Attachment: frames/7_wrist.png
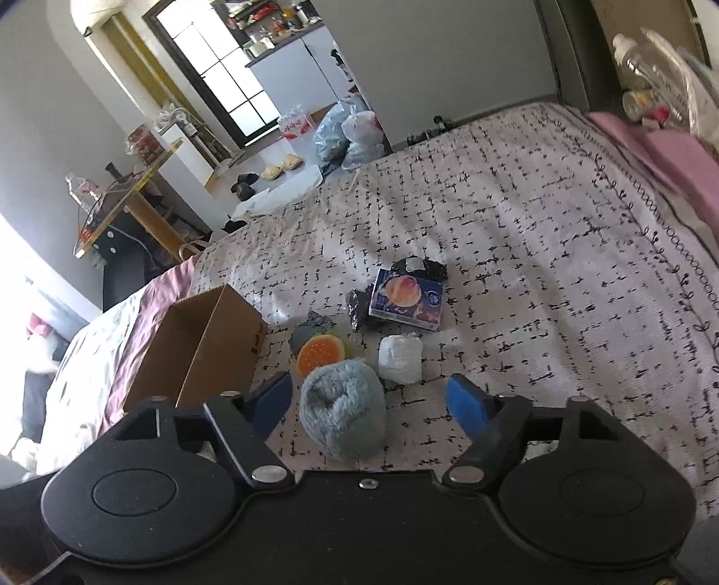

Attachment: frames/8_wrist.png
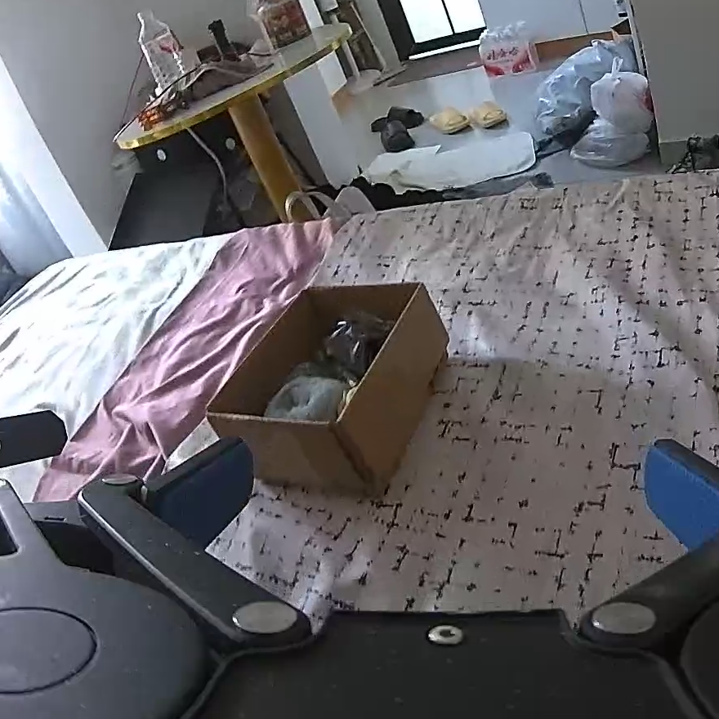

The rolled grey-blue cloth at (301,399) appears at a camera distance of 54 cm.
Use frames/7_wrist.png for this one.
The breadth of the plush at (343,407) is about 7 cm.
